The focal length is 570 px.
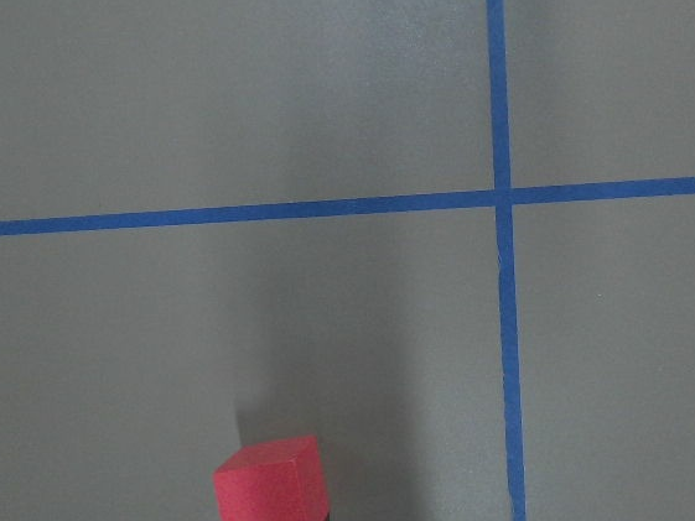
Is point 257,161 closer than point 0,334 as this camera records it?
Yes

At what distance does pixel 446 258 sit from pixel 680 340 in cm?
14.8

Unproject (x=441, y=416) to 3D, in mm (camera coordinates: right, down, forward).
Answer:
(60, 99, 361)

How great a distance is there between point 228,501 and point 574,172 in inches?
11.09

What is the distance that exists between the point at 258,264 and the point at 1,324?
19.3 cm

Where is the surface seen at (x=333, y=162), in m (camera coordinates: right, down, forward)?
(-0.009, -0.063, 0.370)

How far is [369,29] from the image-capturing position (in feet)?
1.199

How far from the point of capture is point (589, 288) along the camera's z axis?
1.137ft

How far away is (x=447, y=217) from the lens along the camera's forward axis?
359 millimetres

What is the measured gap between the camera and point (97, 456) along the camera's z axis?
39.7 cm

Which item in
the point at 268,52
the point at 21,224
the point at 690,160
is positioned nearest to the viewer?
the point at 690,160

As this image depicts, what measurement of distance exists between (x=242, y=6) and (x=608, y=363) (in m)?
0.326

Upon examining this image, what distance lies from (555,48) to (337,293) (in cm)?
20.3

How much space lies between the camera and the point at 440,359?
0.361 m

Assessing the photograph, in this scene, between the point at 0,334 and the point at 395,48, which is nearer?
the point at 395,48

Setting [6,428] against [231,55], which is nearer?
[231,55]

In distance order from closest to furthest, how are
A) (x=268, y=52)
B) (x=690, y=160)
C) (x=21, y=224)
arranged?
1. (x=690, y=160)
2. (x=268, y=52)
3. (x=21, y=224)

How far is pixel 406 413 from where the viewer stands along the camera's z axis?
36.4cm

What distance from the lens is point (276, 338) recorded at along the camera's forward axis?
0.377 metres

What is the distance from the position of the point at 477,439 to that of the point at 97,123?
33.0 centimetres

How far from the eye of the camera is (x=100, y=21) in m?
0.395

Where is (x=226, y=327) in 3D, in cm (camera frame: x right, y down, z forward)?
(-8.1, 4.5, 38.2)

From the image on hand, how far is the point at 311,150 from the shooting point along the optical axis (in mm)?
372
